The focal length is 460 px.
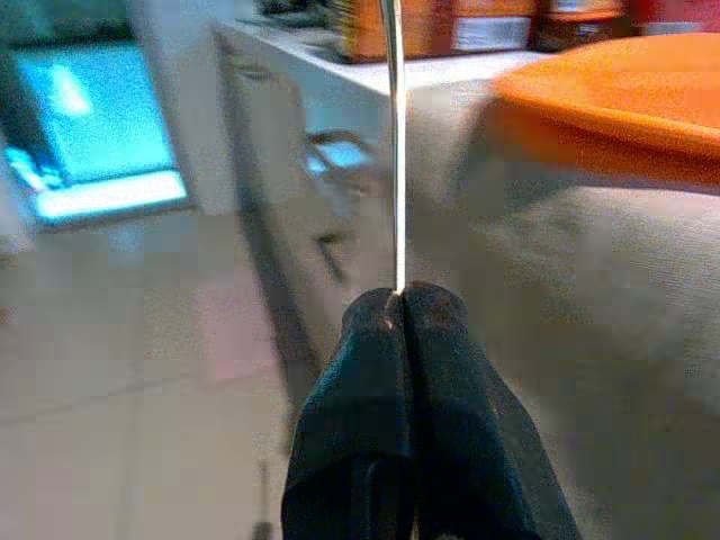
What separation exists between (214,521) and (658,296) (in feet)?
2.901

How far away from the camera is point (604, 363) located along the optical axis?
13.3 centimetres

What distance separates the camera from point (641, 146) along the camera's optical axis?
0.132 m

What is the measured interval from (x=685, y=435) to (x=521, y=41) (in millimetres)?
401

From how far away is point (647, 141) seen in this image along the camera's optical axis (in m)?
0.128

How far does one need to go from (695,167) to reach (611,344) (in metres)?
0.054

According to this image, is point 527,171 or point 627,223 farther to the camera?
point 527,171

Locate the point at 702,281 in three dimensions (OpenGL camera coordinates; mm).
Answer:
(81, -3, -107)

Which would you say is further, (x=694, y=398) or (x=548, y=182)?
(x=548, y=182)

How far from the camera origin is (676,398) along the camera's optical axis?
0.113 metres

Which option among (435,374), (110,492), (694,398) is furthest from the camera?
(110,492)

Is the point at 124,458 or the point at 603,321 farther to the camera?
the point at 124,458

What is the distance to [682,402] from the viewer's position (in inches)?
4.41

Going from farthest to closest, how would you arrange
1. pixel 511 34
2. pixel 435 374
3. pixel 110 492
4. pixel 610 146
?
pixel 110 492
pixel 511 34
pixel 610 146
pixel 435 374

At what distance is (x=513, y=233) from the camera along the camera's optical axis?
0.166 meters

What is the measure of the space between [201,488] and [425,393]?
936mm

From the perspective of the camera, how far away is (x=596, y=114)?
135mm

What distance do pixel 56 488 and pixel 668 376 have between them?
42.04 inches

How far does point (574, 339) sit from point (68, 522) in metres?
0.989

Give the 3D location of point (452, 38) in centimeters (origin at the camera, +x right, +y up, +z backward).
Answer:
(7.8, 20.2, -39.9)

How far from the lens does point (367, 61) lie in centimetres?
39.9

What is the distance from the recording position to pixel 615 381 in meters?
0.130

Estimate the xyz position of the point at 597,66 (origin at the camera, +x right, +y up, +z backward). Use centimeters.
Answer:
(12.0, 10.3, -23.1)
